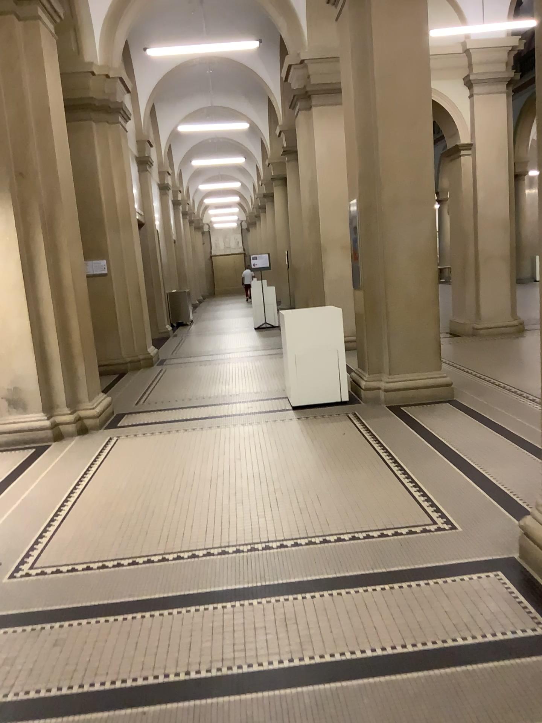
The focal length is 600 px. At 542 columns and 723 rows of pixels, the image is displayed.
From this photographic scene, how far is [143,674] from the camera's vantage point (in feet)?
7.45

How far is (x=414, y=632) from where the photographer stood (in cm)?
238

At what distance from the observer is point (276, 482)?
13.6 feet

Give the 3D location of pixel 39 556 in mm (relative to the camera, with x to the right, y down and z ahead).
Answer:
(-1291, 1093, 3336)

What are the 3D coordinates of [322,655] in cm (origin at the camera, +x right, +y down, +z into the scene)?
(19, 113, 229)

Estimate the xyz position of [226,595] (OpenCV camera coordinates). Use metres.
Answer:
(-0.21, 1.09, 2.77)

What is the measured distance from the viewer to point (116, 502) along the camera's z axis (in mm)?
4008

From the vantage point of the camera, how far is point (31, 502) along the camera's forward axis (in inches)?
163

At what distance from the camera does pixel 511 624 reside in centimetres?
237

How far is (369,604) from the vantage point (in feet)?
8.53

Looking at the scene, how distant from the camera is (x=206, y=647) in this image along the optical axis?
7.89 feet

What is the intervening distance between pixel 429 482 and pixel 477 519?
596 millimetres

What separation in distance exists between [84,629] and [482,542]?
6.42ft

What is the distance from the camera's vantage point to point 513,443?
14.5 feet

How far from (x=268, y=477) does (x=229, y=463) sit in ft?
1.59

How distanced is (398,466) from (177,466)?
1.67 metres

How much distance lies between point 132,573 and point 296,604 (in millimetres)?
916
